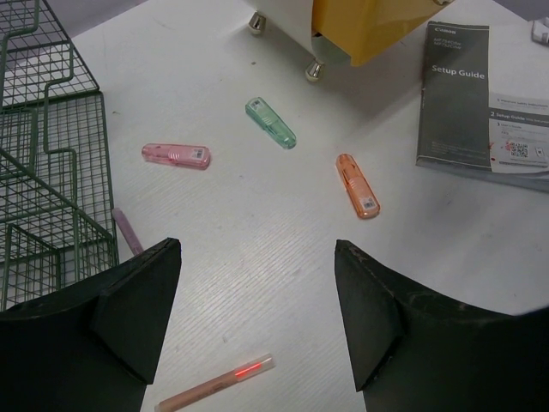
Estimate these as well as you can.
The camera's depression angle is 66 degrees.
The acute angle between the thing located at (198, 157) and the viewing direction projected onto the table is 83 degrees.
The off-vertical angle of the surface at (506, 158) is 82 degrees.
